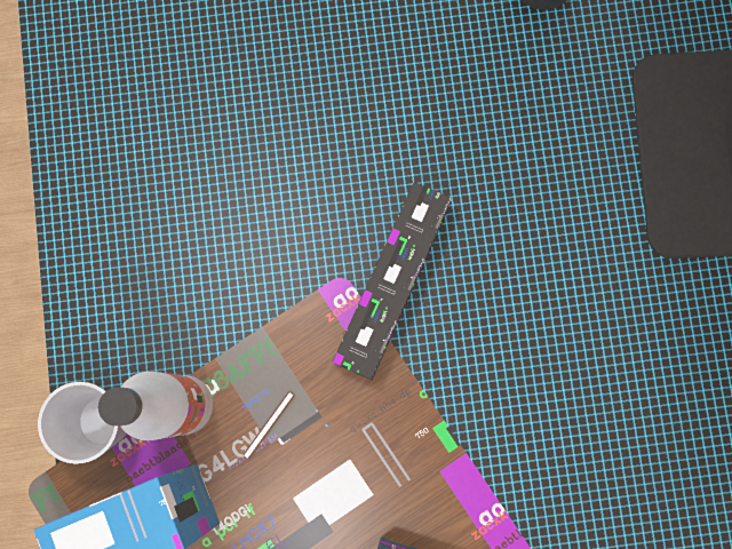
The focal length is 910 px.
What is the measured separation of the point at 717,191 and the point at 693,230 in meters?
0.049

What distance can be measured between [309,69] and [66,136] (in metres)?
0.270

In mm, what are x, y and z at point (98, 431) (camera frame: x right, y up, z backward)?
(-272, -160, -929)

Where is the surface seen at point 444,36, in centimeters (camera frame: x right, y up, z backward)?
(8.5, 25.8, -98.3)

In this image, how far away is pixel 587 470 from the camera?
3.008 ft

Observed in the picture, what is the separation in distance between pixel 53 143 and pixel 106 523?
427mm

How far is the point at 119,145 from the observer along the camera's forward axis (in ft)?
3.200

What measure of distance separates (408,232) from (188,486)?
0.324 meters

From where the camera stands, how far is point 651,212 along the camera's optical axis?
941mm

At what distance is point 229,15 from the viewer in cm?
99.2

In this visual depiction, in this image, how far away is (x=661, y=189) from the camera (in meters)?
0.944

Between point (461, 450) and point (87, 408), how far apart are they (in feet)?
1.259

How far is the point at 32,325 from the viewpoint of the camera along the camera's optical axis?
6.023ft

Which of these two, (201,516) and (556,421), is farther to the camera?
(556,421)

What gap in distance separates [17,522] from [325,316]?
1.144 metres

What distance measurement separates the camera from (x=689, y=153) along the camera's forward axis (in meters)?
0.949

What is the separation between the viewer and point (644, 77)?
96.1 cm

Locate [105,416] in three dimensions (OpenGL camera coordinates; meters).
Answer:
(-0.201, -0.110, -0.705)

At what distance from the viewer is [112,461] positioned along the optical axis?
92.8cm
